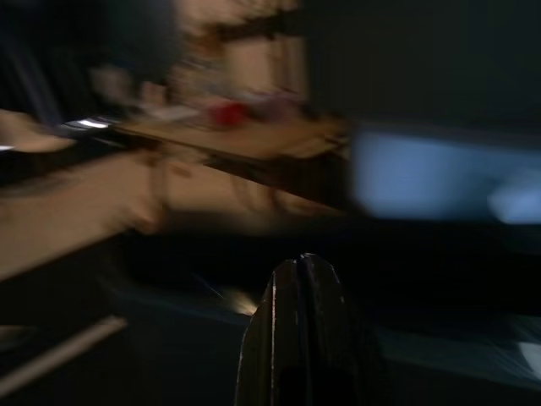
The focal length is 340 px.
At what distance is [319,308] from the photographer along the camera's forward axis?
0.080 m

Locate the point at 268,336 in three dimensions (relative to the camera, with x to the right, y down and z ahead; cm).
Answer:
(0.0, 3.1, 7.7)

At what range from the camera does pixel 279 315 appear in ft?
0.267

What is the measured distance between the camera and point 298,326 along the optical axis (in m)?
0.077

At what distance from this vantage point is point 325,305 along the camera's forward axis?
0.263ft

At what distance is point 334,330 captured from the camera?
0.245 feet

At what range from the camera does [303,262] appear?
10.0cm

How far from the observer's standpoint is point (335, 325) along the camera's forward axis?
7.6 cm

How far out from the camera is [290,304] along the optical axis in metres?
0.084

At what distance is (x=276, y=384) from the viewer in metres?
0.068
